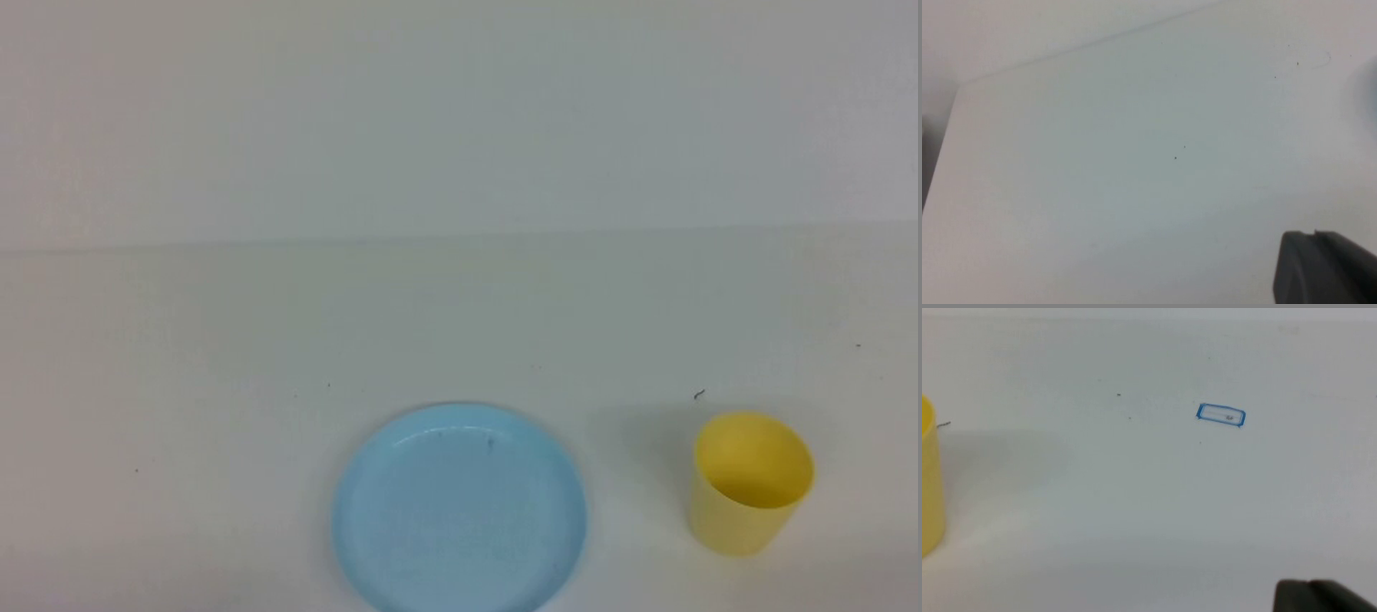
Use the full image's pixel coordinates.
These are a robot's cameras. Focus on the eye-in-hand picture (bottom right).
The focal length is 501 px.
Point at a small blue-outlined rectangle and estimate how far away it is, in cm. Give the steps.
Pixel: (1220, 415)
Endpoints: (1198, 409), (1245, 419)
Size in pixels = sqrt((1245 - 1198)^2 + (419 - 409)^2) = 48 px
Real size ≈ 3.9 cm
Depth = focal length * real size / size in pixels = 501 * 3.9 / 48 = 40.7 cm
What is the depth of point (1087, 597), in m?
0.288
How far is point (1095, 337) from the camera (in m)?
0.506
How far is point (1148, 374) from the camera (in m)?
0.460
